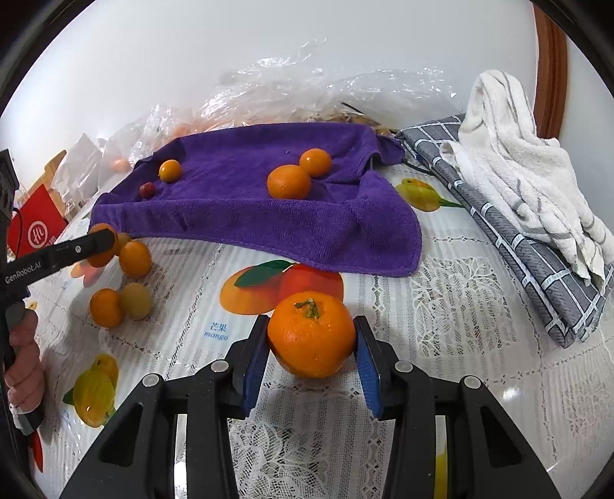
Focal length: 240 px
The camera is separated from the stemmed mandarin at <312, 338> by 9 centimetres.
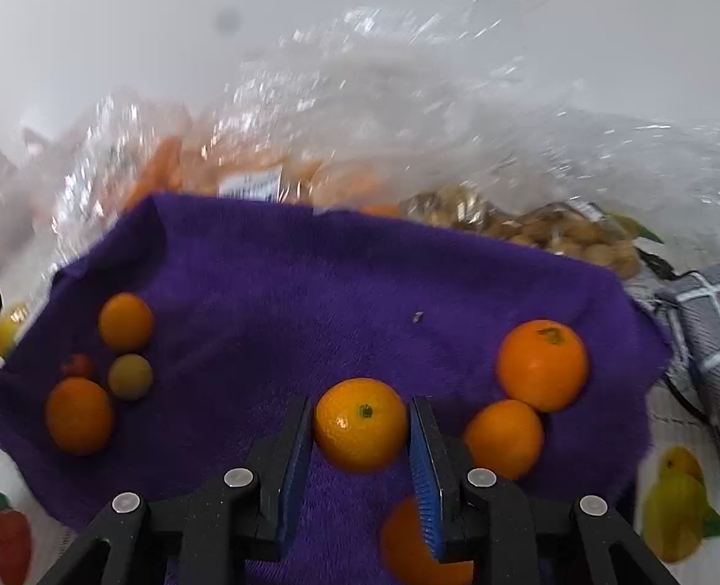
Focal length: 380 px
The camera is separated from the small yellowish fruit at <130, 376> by 16 centimetres.
